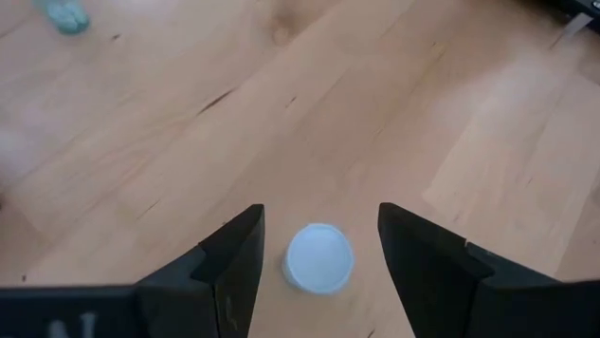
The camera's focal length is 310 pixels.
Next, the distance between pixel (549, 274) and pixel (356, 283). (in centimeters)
12.7
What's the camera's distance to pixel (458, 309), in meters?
0.066
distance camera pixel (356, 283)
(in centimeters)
17.9
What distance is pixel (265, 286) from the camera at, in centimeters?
17.3
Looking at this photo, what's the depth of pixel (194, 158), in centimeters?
19.4
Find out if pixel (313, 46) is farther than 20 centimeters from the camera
yes
